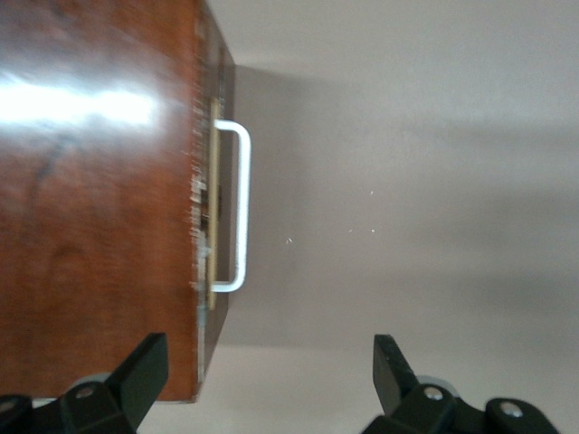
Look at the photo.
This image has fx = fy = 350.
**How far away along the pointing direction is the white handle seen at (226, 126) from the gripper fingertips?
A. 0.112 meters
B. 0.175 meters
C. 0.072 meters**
B

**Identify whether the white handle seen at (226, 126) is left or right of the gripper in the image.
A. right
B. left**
B

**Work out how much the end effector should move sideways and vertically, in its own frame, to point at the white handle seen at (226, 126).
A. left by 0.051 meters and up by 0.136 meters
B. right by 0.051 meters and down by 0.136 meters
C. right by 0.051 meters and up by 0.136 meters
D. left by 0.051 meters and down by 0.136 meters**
A

